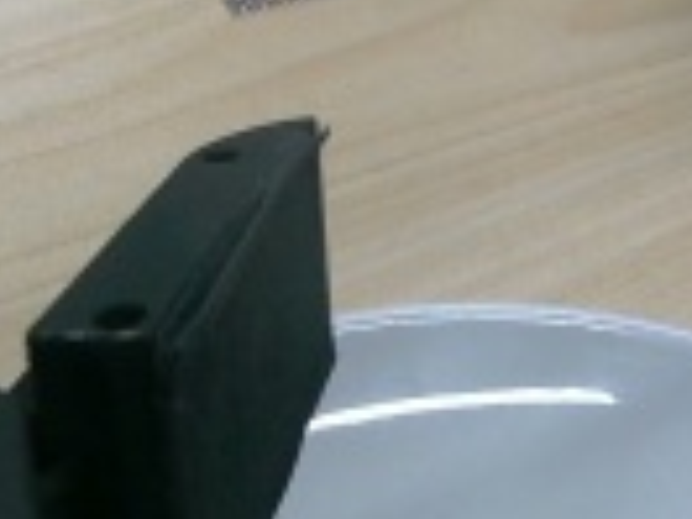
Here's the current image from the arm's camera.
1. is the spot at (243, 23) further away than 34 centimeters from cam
No.
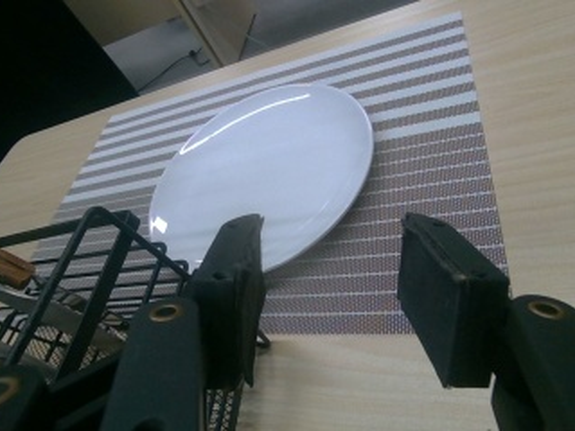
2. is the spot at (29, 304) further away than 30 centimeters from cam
No.
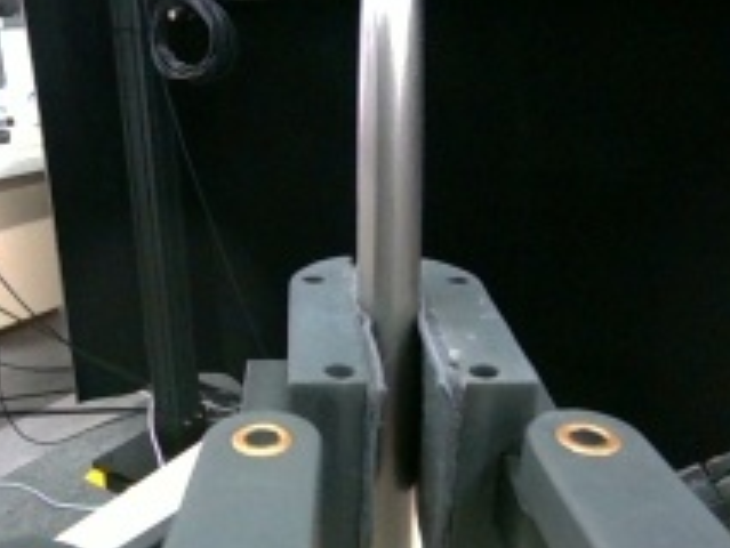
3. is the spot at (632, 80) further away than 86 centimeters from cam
Yes.
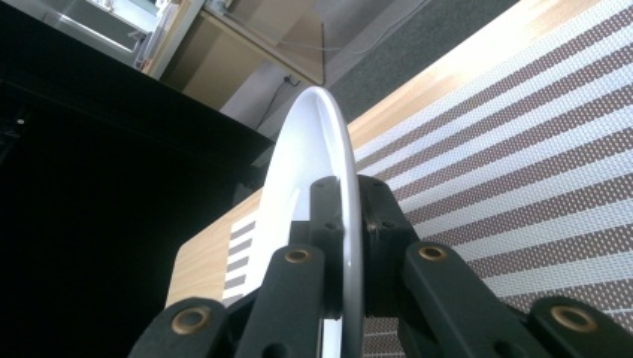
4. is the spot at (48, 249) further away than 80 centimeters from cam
Yes.
